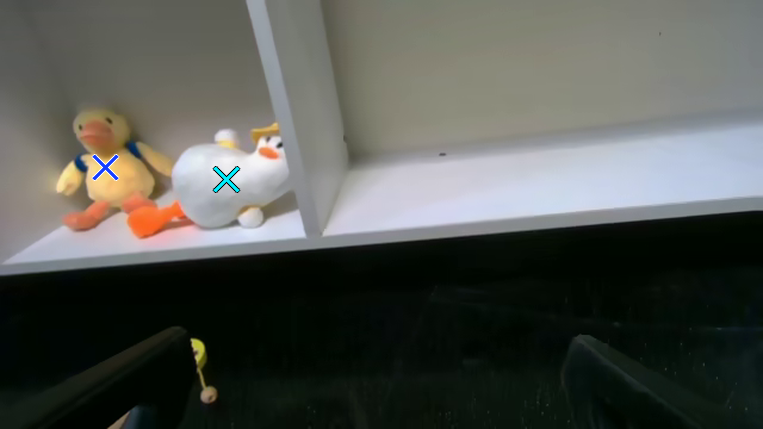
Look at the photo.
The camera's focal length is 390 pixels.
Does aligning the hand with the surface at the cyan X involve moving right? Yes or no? No
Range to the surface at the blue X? 41.4 cm
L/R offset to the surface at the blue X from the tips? Left: 29.9 cm
